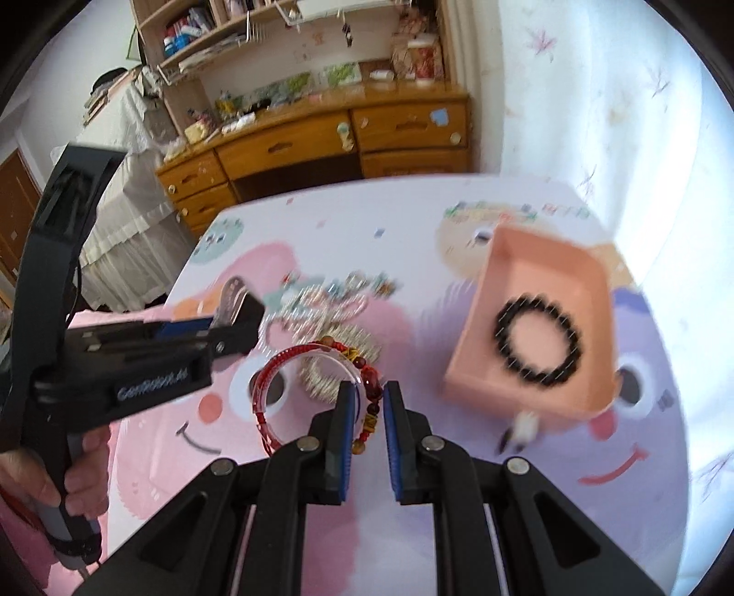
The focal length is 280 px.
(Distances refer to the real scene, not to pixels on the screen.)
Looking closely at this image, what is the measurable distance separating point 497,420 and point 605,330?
0.414 ft

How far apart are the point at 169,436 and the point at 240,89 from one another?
149.7cm

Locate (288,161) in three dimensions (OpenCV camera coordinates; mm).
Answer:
(-265, -511, 806)

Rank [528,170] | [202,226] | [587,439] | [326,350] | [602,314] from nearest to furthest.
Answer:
[326,350], [587,439], [602,314], [528,170], [202,226]

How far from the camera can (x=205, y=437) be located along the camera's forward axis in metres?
0.225

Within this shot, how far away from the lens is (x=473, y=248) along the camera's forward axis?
0.303 metres

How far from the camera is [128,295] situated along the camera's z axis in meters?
1.225

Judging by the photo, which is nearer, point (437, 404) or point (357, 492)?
point (357, 492)

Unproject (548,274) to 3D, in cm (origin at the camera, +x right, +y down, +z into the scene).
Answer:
(19.6, -4.4, 25.8)

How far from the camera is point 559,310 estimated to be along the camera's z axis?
22.1cm

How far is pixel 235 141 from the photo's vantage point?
0.734 metres

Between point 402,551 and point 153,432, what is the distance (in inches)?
11.36

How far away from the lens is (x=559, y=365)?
202 millimetres

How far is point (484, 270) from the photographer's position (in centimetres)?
22.2

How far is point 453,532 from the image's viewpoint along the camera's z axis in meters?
0.045

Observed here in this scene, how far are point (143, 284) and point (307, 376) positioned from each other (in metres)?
1.601

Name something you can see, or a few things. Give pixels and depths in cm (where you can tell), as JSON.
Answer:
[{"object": "peach box", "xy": [542, 275], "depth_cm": 25.8}, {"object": "black beads", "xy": [537, 342], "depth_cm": 22.0}, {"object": "red bracelet", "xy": [321, 376]}]

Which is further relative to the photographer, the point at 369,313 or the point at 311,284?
the point at 311,284
